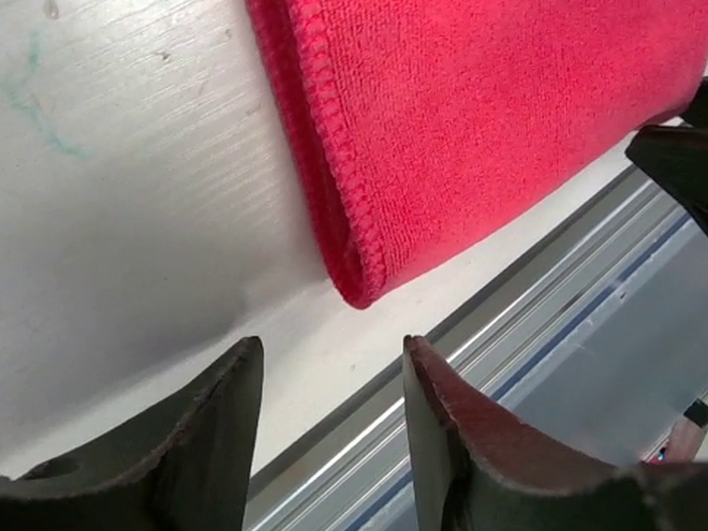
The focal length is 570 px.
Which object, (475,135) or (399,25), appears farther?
(475,135)

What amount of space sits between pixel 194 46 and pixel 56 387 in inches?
3.31

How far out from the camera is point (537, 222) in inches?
9.28

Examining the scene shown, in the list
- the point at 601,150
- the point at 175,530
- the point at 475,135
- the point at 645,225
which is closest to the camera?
the point at 175,530

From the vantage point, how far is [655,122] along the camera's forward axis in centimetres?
19.5

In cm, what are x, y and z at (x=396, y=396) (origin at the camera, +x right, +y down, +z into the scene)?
(1.8, 5.4, 23.7)

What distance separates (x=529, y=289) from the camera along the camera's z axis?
0.854 feet

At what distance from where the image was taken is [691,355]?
0.554 metres

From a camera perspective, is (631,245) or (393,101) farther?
(631,245)

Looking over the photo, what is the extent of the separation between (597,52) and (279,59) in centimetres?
9.4

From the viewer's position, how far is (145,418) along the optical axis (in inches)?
3.65

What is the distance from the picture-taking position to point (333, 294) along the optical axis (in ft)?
0.585

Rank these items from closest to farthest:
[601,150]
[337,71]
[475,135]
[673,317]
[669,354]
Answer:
[337,71] → [475,135] → [601,150] → [673,317] → [669,354]

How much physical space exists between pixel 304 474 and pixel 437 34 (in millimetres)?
170

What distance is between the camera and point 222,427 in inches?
3.80

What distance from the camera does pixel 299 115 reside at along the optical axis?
0.414 feet

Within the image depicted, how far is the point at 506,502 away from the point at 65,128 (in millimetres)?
98

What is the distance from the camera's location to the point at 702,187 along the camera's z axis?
0.183 meters

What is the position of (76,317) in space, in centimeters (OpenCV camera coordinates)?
(-6.1, 1.1, 12.8)

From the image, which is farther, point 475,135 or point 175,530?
point 475,135

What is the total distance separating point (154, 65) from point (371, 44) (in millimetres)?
43

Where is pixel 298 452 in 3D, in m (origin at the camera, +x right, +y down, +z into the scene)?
(-0.021, 0.070, 0.216)

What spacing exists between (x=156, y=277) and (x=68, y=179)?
3.3 centimetres
